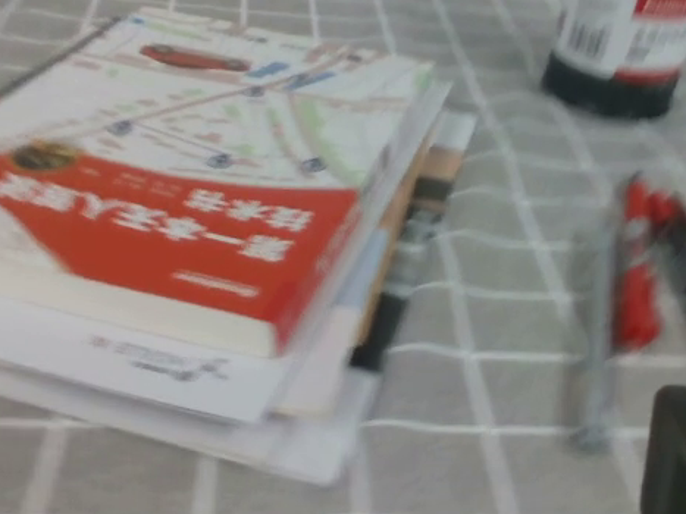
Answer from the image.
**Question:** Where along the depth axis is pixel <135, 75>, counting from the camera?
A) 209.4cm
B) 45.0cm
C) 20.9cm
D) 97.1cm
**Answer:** B)

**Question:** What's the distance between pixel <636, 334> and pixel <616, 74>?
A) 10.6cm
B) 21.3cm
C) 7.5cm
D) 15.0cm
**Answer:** B)

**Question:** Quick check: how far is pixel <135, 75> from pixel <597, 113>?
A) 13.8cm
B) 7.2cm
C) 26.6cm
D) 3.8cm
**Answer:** C)

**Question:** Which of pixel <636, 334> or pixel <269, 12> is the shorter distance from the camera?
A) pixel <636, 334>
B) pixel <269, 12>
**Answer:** A)

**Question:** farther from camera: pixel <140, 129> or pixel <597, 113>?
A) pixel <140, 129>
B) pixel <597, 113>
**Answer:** B)

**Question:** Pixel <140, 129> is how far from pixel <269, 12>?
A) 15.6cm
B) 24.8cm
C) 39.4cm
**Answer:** B)

